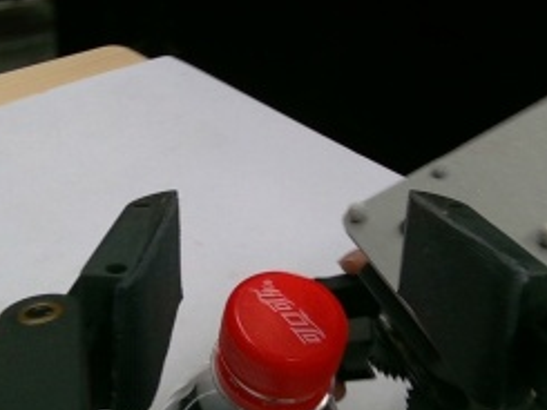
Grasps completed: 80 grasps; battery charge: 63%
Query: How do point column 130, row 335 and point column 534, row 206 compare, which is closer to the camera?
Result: Point column 130, row 335.
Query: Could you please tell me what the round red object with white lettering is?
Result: A bottle cap
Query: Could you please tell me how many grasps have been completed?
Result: 80 grasps have been completed.
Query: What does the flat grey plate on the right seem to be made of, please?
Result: Metal
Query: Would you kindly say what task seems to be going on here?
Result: A gripper seems to be getting ready to grasp a bottle.
